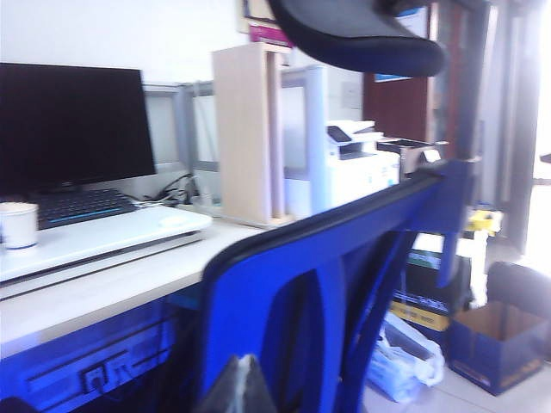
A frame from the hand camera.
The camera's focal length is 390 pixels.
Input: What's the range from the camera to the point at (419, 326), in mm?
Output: roughly 1559 millimeters
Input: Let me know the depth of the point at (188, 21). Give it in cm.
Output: roughly 133.8 centimeters
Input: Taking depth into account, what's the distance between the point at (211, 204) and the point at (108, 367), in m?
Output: roughly 0.639 meters
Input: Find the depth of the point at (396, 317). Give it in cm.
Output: roughly 157.7 centimeters
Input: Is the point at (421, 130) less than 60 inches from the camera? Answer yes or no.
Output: no
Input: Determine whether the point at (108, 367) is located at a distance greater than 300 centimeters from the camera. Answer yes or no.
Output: no
